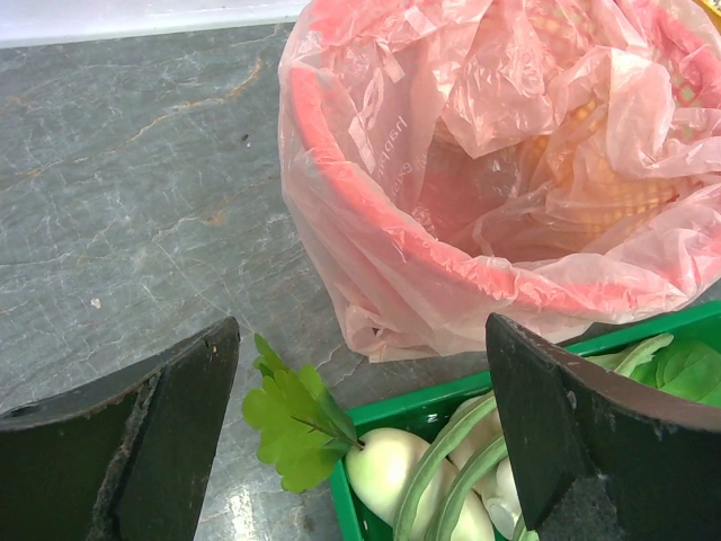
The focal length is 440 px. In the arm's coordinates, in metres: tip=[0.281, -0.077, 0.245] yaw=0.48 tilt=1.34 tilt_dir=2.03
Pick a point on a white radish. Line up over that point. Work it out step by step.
White radish: at (379, 470)
Where the gripper would land: (341, 409)
Error right in the image ≈ 0.025 m
Error up in the image ≈ -0.037 m
Image right, in the arm's axes = (cos(yaw), sin(yaw)) = (cos(0.48), sin(0.48)) = (0.887, 0.462)
Image up, in the arm's axes = (-sin(yaw), cos(yaw)) = (-0.462, 0.887)
Move = error right × image right + error up × image up = 0.025 × (0.887, 0.462) + (-0.037) × (-0.462, 0.887) = (0.039, -0.021) m
New position = tip + move = (0.281, -0.077) + (0.039, -0.021) = (0.320, -0.098) m
Distance to move = √(0.039² + (-0.021)²) = 0.044 m
Already lined up (within 0.02 m)? 0.044 ≥ 0.02, so no
